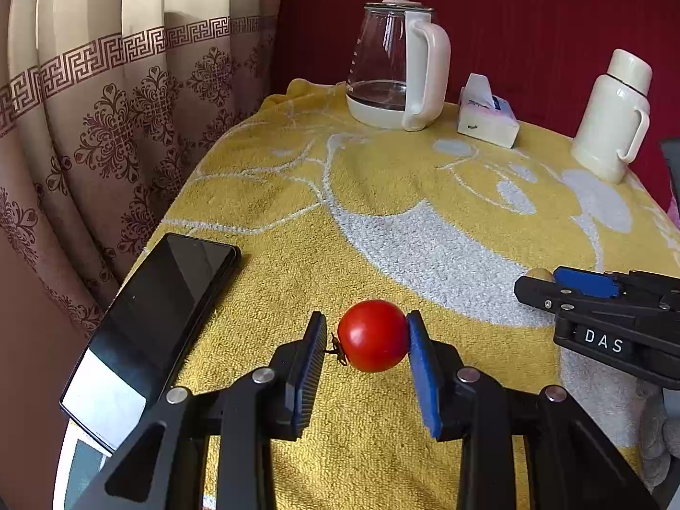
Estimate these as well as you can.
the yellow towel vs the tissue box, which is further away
The tissue box.
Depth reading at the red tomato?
10.4 centimeters.
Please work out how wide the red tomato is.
2.6 centimeters.
